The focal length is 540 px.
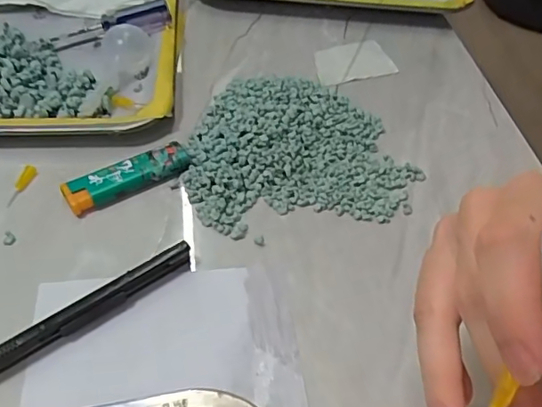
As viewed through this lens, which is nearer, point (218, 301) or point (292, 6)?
point (218, 301)

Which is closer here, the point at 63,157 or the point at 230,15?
the point at 63,157

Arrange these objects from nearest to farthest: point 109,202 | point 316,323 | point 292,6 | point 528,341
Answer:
point 528,341 → point 316,323 → point 109,202 → point 292,6

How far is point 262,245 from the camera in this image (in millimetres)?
319

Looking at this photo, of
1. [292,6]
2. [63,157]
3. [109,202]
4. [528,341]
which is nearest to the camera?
[528,341]

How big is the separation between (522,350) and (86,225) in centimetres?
24.7

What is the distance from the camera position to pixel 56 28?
45.5 cm

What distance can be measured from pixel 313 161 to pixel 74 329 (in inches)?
7.12

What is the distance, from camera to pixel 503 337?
0.163 meters

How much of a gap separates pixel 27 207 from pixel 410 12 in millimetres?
368

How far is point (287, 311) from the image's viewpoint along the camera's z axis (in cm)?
29.3

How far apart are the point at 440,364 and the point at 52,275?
0.689 feet

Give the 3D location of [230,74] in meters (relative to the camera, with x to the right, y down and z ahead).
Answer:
(-0.032, -0.103, 0.432)

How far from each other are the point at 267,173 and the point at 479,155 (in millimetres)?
160

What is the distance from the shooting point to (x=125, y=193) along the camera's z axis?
33.6 cm

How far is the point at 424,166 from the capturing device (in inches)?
14.79

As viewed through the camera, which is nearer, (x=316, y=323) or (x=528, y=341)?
(x=528, y=341)

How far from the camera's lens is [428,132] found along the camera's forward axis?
1.322 ft

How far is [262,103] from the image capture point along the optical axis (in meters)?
0.382

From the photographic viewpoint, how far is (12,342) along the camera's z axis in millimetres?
255

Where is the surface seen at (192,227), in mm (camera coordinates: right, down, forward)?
(-47, 14, 324)

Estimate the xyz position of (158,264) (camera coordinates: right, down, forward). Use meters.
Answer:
(-0.060, 0.033, 0.290)

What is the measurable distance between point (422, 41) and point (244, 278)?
12.08 inches
